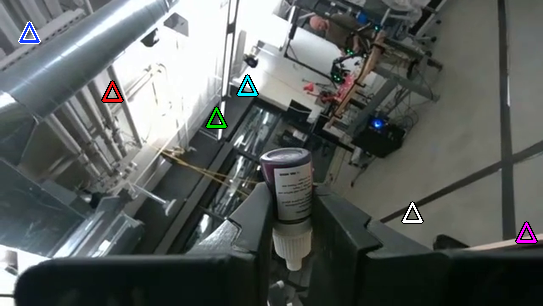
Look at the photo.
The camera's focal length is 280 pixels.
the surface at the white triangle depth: 8.0 feet
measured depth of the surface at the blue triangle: 6.0 feet
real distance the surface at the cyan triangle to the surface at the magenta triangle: 13.6 feet
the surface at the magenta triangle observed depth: 4.5 feet
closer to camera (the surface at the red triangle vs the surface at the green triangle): the surface at the red triangle
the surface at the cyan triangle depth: 15.9 feet
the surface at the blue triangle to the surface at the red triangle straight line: 3.0 feet
